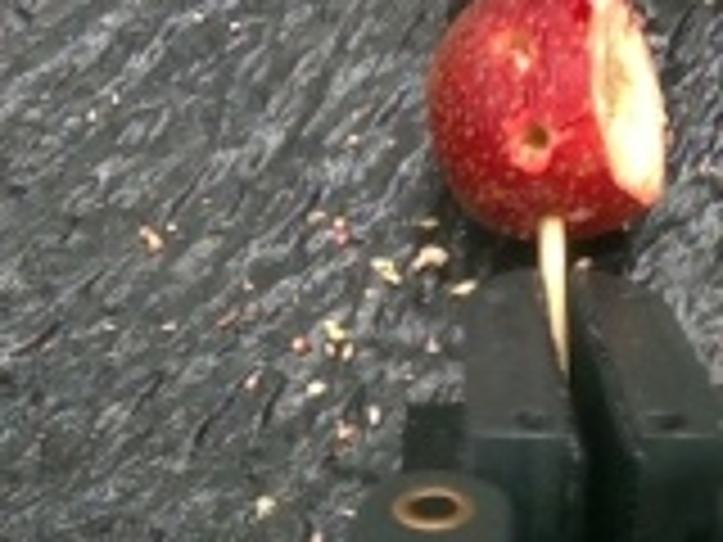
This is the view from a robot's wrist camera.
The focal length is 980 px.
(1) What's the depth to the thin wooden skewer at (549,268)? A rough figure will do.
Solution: 10 centimetres
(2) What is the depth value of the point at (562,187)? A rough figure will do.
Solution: 9 centimetres
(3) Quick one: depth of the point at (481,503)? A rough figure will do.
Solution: 7 centimetres
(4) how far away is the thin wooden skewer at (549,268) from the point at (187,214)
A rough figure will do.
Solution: 5 centimetres
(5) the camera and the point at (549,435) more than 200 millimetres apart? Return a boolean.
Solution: false
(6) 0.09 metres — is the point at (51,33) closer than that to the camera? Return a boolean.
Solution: false
